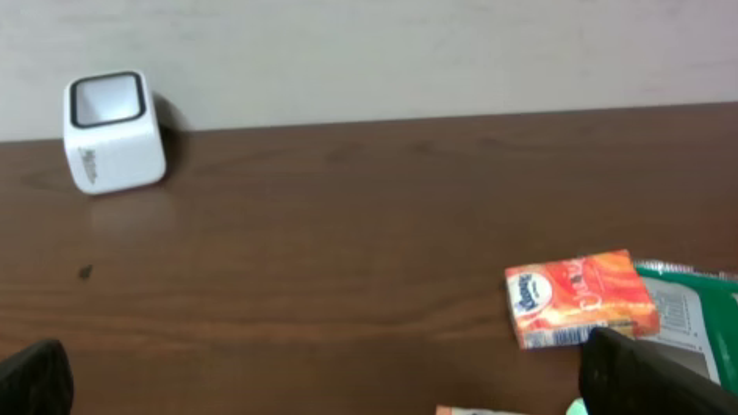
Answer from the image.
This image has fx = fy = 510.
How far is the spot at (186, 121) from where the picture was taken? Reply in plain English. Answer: The spot at (186, 121) is at a depth of 60.1 centimeters.
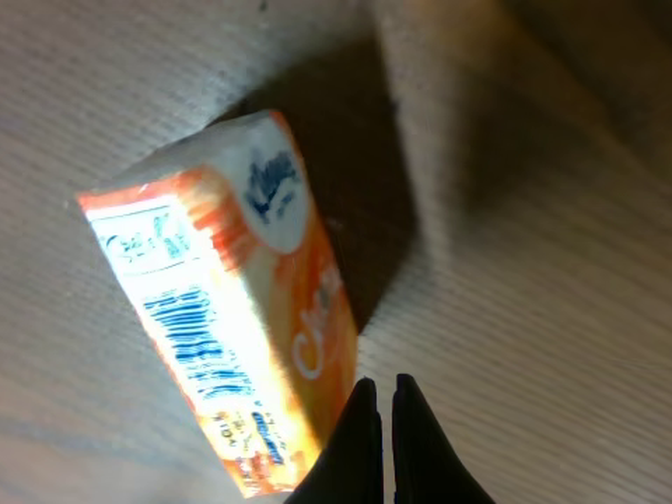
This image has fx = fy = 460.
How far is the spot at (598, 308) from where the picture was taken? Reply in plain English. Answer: The spot at (598, 308) is at a depth of 12.4 centimeters.
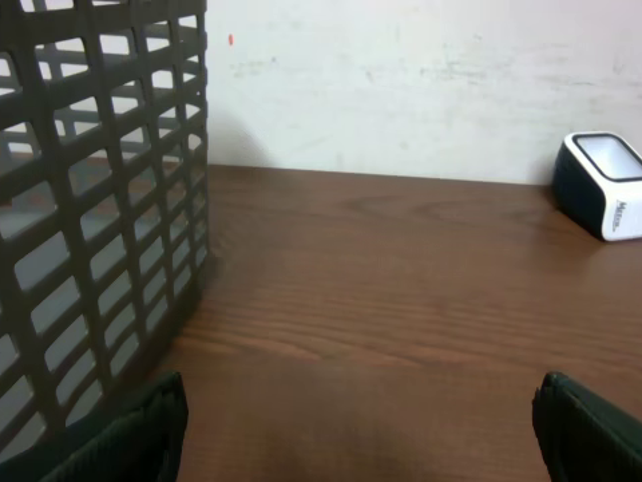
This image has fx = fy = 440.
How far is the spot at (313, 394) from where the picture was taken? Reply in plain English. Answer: The spot at (313, 394) is at a depth of 29.7 centimeters.
